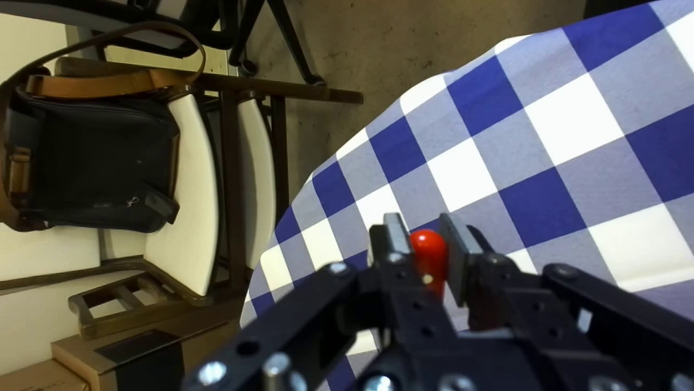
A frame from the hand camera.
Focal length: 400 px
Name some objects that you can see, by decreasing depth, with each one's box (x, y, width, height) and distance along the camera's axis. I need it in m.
cardboard box: [52, 299, 191, 92]; 0.901 m
black messenger bag: [0, 22, 205, 210]; 0.791 m
blue white checkered tablecloth: [242, 0, 452, 325]; 0.255 m

